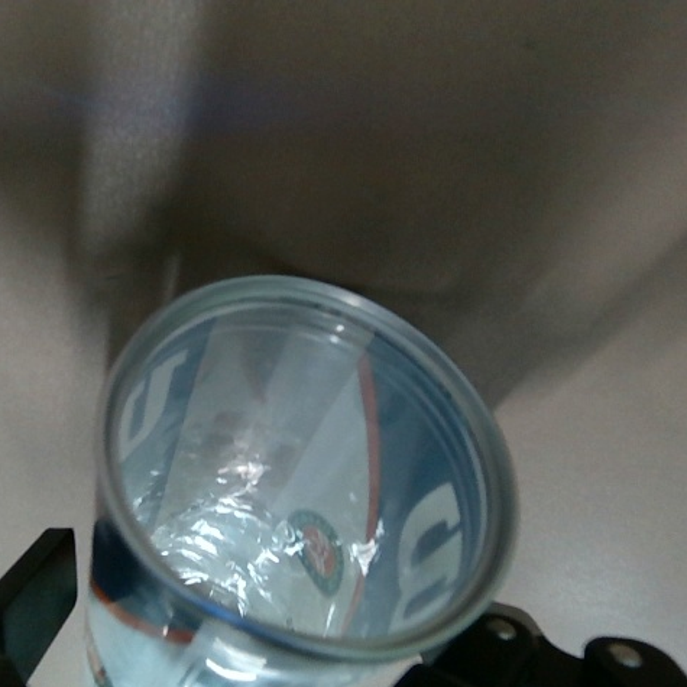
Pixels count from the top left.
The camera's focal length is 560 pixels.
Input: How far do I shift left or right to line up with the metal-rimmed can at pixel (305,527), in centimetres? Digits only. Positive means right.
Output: 1.9
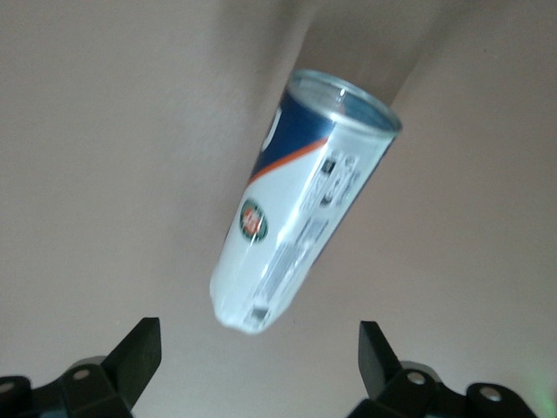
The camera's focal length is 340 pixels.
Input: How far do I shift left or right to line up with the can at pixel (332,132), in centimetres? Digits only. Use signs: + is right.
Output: 3.7
